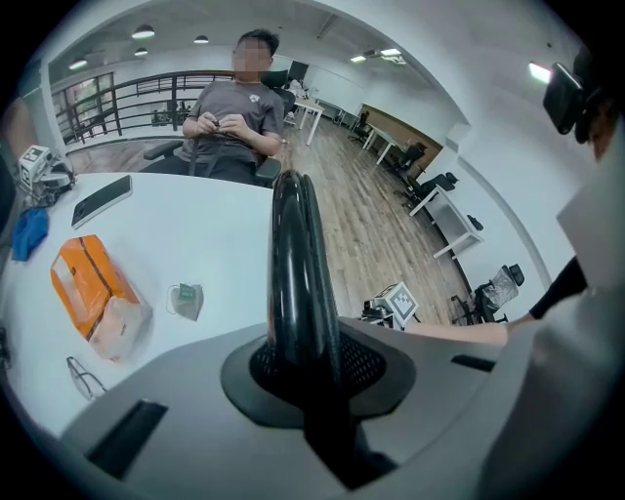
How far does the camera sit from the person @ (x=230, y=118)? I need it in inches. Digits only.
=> 16.3
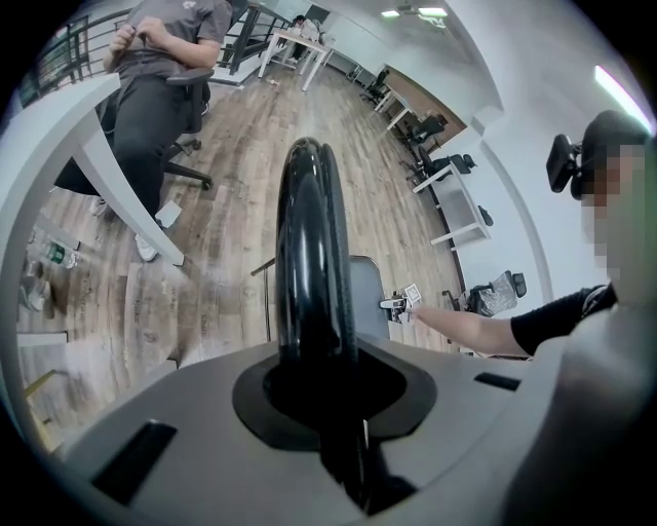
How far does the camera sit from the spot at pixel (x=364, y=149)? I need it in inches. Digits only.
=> 70.8
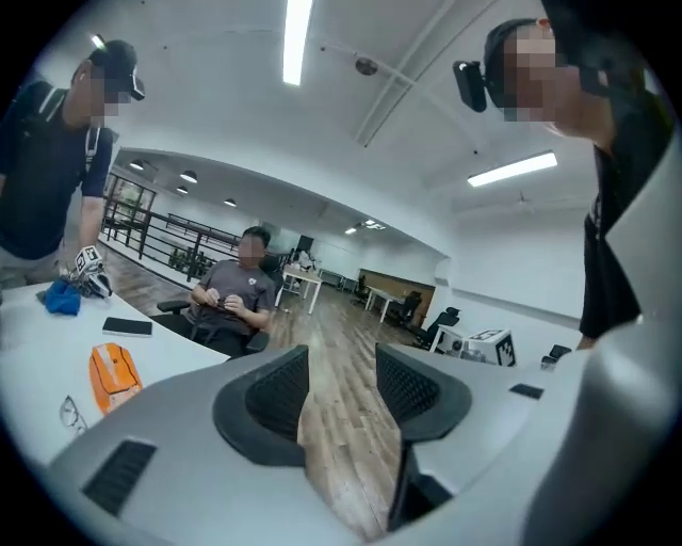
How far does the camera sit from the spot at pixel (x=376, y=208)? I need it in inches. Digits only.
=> 102.7
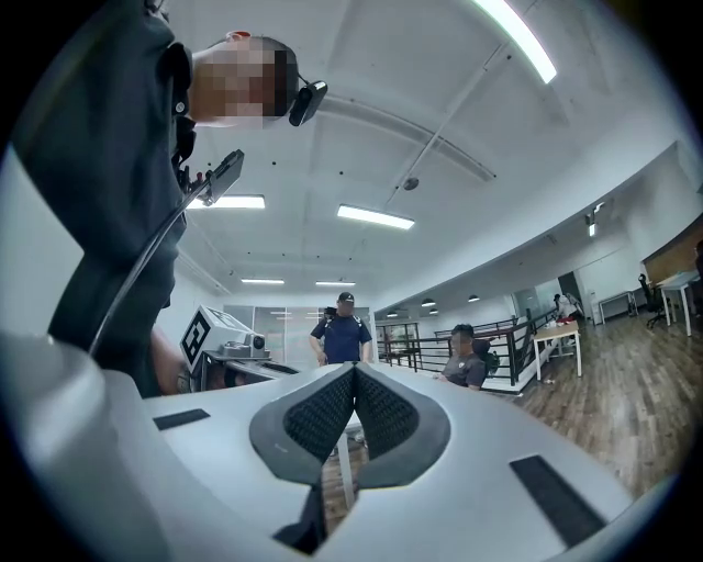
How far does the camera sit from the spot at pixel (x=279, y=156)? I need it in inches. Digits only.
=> 76.4
